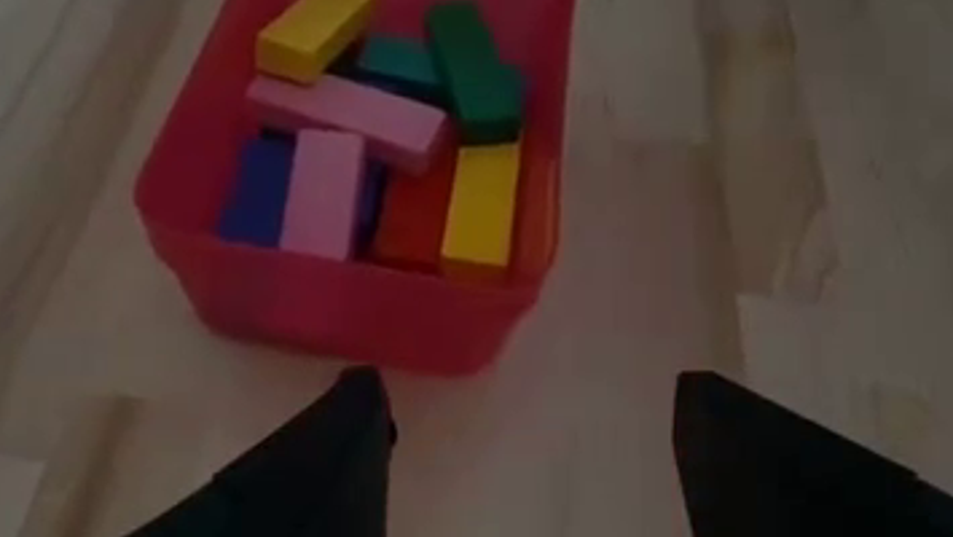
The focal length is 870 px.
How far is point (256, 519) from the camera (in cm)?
6.7
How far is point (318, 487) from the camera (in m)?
0.07
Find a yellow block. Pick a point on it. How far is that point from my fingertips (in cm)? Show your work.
Where the fingertips would meet: pixel (542, 418), depth ≈ 11.0 cm
Yellow block: pixel (310, 33), depth ≈ 33.8 cm
Forward = object depth - fingertip depth = 33.8 - 11.0 = 22.8 cm
Right of the fingertips ≈ -6.9 cm
Down from the fingertips ≈ -10.9 cm
Total distance = sqrt(forward^2 + right^2 + down^2) = sqrt(22.8^2 + (-6.9)^2 + (-10.9)^2) = 26.2 cm
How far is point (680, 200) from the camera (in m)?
0.37
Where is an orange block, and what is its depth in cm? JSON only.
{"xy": [417, 191], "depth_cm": 33.3}
